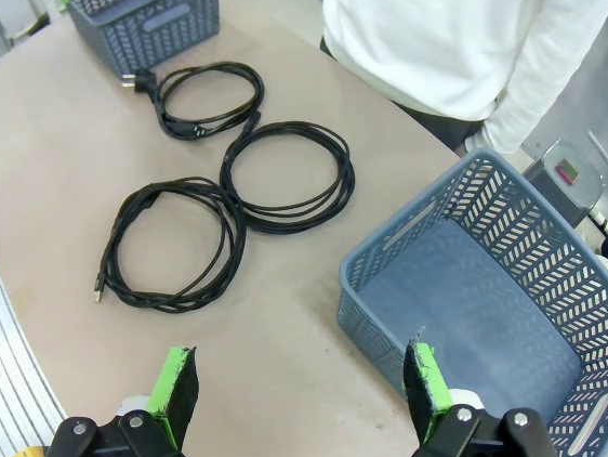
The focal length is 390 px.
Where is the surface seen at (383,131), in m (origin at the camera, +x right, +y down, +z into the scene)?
(0.112, -0.138, 0.536)

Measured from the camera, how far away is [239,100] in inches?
21.73

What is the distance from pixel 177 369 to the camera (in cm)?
11.6

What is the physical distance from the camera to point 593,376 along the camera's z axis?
0.346 m

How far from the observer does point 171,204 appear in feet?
1.533

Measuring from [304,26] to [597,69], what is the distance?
166.7 cm

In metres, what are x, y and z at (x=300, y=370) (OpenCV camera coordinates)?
(-0.004, 0.146, 0.385)

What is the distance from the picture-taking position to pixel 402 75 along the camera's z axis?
53.3 centimetres

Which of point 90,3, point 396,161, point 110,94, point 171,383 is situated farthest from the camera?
point 90,3

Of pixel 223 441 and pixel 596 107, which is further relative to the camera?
pixel 596 107

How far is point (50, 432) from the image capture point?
44.4cm

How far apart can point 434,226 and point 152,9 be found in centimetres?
50.6

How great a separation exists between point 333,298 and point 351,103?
296mm

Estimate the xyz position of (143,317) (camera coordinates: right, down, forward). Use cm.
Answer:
(-17.8, 9.8, 40.1)

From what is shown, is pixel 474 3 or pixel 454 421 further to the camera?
pixel 474 3

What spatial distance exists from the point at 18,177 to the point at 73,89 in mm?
184

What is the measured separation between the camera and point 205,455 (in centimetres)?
33.9

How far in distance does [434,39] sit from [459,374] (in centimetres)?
42.3

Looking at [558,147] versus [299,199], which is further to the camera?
[558,147]

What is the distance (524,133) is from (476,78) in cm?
12.6

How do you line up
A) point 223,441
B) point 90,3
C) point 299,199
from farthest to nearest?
point 90,3 > point 299,199 > point 223,441

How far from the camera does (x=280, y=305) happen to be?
0.417m

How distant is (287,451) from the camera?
0.347 meters
